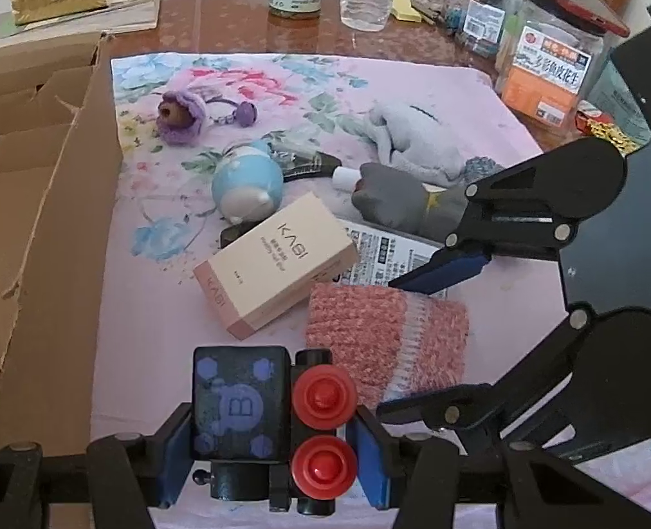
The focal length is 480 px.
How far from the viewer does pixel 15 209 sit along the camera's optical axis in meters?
0.290

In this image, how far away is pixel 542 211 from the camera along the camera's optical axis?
19.3 cm

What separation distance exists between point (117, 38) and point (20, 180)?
0.943ft

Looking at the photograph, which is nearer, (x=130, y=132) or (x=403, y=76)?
(x=130, y=132)

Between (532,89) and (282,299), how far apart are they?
37.3 centimetres

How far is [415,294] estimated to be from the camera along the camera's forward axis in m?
0.240

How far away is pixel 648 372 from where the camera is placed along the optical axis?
128 millimetres

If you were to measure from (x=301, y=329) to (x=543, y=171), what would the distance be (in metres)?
0.150

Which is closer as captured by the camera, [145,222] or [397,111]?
[145,222]

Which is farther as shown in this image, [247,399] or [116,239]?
[116,239]

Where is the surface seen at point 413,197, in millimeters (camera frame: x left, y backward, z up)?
(-55, -291, 41)

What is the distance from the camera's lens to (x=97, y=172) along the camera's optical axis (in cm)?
24.4

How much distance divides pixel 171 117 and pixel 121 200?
0.078 m

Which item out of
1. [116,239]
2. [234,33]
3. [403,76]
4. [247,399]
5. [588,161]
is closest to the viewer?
[247,399]

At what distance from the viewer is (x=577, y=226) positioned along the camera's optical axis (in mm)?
172

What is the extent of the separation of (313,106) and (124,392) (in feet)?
0.992

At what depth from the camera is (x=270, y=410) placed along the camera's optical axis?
0.134 meters

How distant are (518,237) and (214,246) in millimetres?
181

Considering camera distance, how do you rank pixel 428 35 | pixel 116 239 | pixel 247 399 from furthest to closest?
pixel 428 35 > pixel 116 239 > pixel 247 399

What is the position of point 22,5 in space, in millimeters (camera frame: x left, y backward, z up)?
(378, -463, 349)

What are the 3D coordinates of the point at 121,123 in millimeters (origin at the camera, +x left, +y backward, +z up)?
(172, -374, 125)

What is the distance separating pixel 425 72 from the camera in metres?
0.503

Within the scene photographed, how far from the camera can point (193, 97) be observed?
34.6 centimetres
